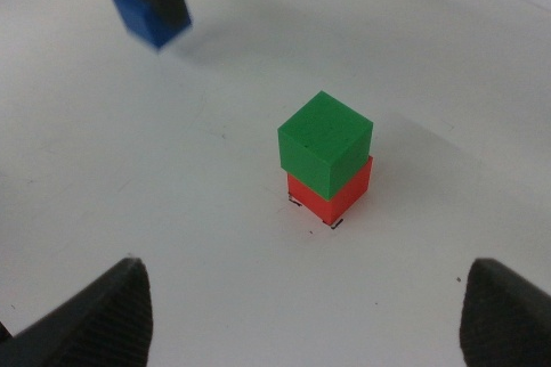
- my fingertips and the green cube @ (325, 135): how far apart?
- I'd put it at 26.5 cm.
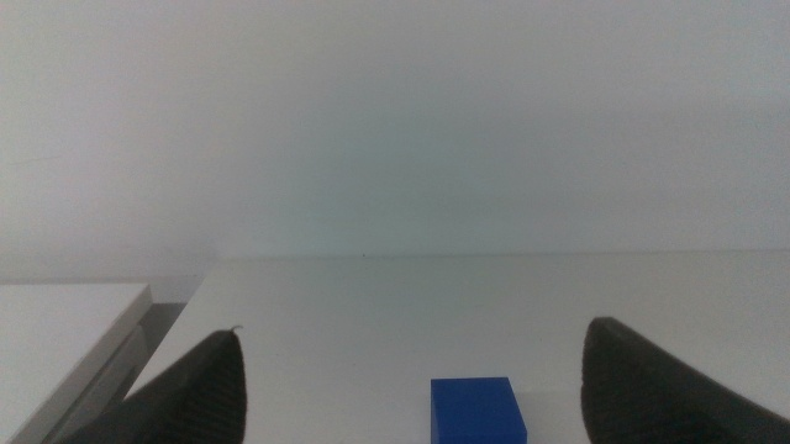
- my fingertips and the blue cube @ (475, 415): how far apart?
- I'd put it at 23.4 cm.
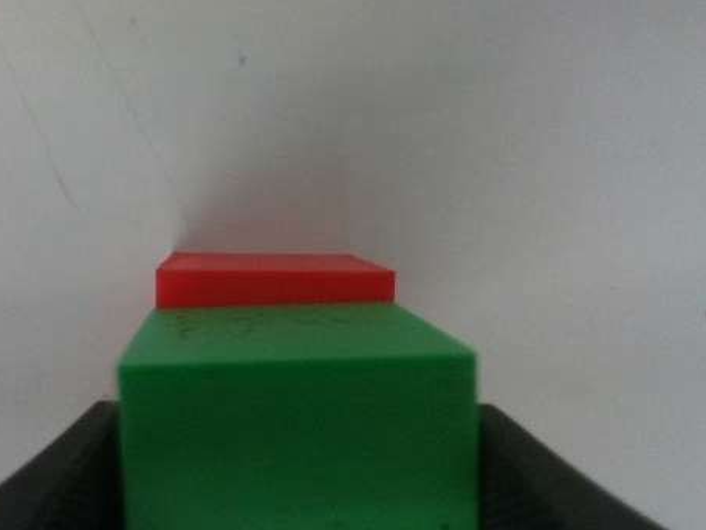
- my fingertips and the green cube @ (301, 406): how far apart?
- I'd put it at 2.7 cm.
